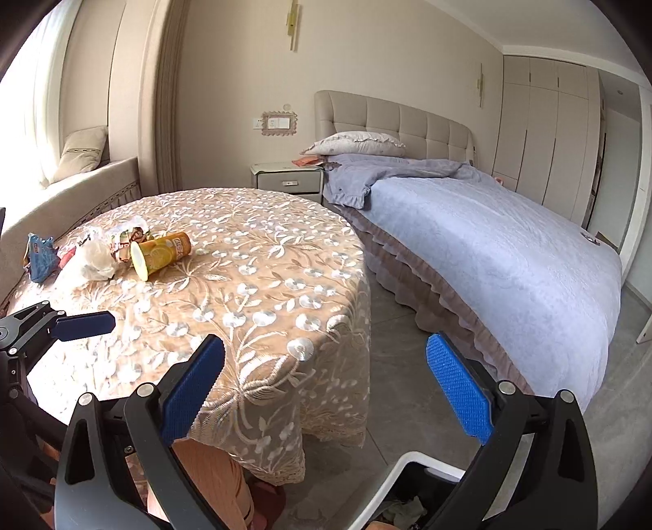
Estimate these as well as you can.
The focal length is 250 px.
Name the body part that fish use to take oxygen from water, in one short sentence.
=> Fish use their gills to take oxygen from water.
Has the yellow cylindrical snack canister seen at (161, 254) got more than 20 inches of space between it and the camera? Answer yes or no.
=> no
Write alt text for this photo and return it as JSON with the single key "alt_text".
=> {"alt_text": "Wide-angle view of a bedroom with a bed, a cloth-covered table and robot grippers in the foreground"}
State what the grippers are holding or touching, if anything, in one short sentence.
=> The grippers are open and don't appear to be holding anything.
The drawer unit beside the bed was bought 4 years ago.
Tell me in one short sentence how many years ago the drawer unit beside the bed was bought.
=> The drawer unit was bought 4 years ago.
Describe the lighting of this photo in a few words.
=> Bright daylight from the left
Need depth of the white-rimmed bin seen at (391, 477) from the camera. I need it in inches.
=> approx. 11.1 inches
